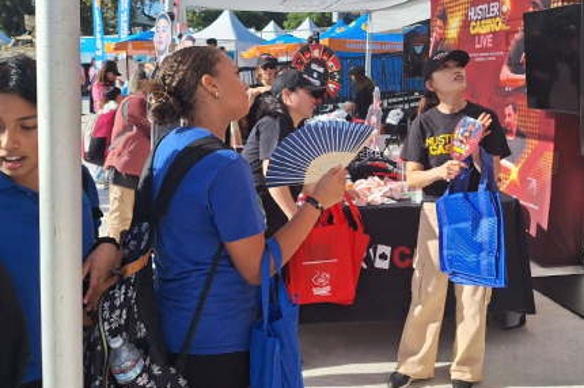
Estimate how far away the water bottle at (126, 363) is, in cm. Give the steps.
Endpoints: (120, 336), (120, 384)
Physical span ~ 12.2 cm
Span in pixels = 384 - 336 = 48 px
Focal length ~ 560 px
Distance from the camera = focal length * physical span / span in pixels = 560 * 12.2 / 48 = 142.3 cm
